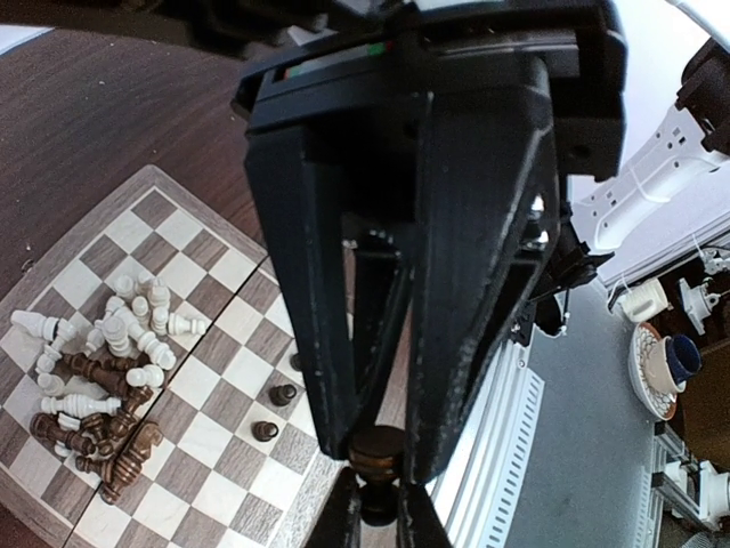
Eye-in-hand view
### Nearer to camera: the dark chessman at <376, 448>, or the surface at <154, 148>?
the dark chessman at <376, 448>

